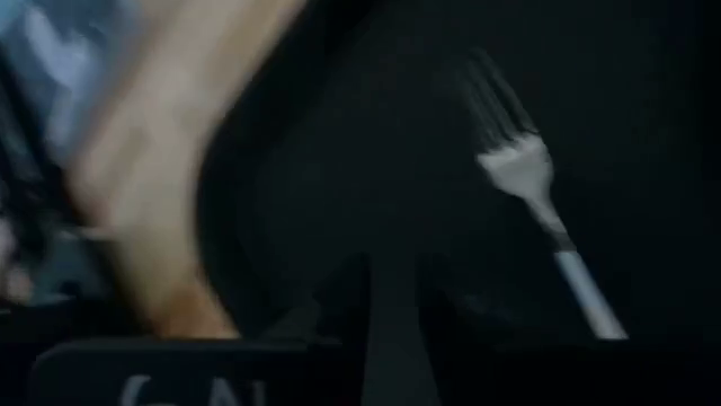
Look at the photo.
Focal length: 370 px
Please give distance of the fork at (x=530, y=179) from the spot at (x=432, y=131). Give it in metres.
0.046

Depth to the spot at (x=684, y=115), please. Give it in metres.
0.122

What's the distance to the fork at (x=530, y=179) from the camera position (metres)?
0.144

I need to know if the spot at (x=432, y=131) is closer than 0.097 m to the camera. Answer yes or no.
No

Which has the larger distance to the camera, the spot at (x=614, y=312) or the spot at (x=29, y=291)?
spot at (x=29, y=291)

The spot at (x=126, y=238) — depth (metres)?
0.267

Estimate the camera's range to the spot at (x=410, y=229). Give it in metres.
0.169

